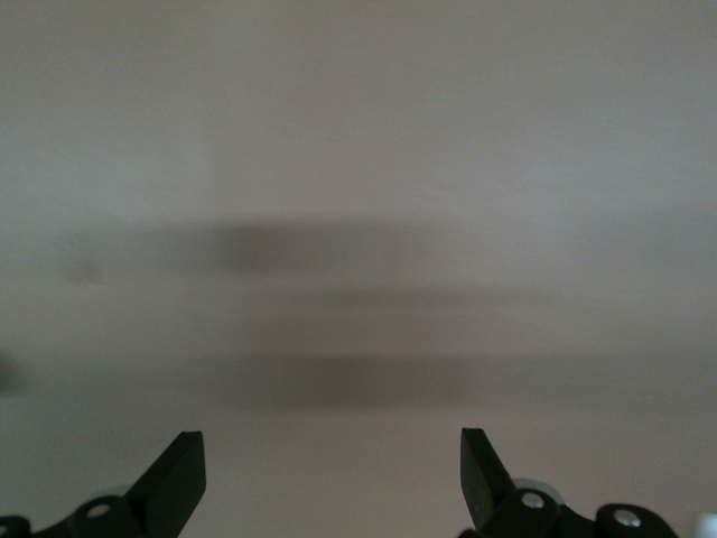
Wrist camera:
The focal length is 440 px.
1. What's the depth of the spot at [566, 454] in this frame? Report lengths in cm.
about 25.4 centimeters
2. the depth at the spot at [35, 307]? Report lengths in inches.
about 10.8 inches
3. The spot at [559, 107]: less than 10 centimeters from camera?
no
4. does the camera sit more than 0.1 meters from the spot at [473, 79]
yes
